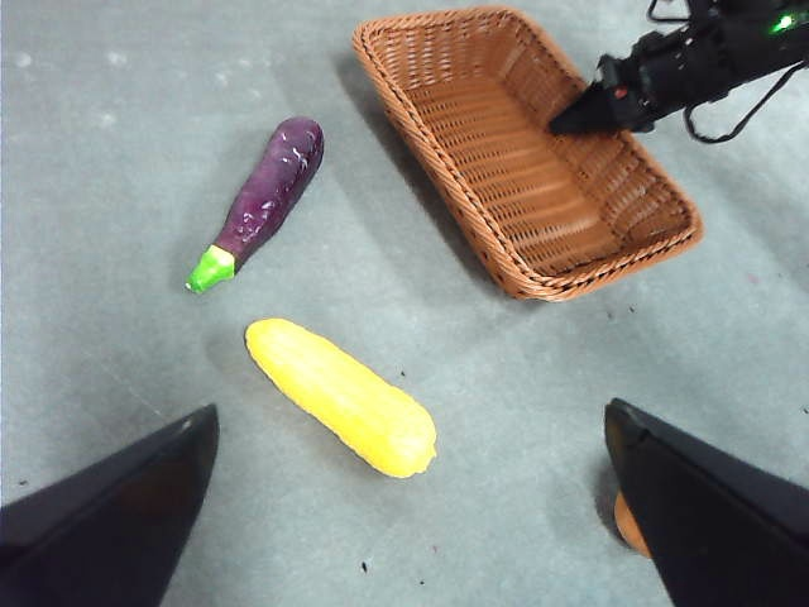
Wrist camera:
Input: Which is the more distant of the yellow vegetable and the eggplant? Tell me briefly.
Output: Looks like the eggplant.
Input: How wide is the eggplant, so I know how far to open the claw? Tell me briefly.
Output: Around 3.5 centimeters, I'd say.
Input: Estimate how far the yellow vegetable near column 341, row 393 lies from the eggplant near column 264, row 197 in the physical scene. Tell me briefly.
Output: About 15.3 centimeters, straight-line.
